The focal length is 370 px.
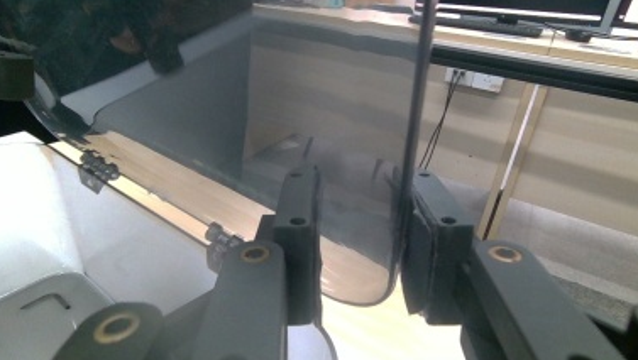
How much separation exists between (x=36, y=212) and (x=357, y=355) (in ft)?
0.712

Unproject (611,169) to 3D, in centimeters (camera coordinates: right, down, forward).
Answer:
(85.3, -3.0, 104.9)

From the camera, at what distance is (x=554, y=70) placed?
0.721m

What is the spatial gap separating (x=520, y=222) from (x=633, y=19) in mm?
776

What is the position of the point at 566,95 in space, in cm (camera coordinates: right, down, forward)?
(71.4, -24.5, 104.0)

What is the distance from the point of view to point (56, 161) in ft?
0.685

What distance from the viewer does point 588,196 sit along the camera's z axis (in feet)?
3.658

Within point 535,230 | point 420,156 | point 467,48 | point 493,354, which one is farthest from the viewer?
point 535,230

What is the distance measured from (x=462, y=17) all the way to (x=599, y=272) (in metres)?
1.075

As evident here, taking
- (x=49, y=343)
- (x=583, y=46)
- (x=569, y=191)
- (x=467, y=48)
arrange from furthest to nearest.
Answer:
(x=569, y=191) > (x=583, y=46) > (x=467, y=48) > (x=49, y=343)

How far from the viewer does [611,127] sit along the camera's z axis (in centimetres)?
100.8

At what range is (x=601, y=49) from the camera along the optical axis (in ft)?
3.271

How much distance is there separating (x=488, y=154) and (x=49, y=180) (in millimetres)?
1233

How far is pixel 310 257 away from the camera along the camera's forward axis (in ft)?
0.245

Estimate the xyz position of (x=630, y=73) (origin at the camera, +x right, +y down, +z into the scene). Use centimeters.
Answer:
(60.6, -20.8, 69.8)

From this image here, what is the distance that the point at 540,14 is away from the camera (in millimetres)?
1265

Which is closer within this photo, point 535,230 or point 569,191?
point 569,191

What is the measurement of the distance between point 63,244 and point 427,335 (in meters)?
0.251

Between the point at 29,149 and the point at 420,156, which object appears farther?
the point at 420,156

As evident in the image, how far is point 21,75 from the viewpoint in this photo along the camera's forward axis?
7.46 inches

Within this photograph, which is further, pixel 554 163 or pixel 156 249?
pixel 554 163

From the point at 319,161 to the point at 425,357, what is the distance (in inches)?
7.65

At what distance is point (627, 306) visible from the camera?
118.8 centimetres
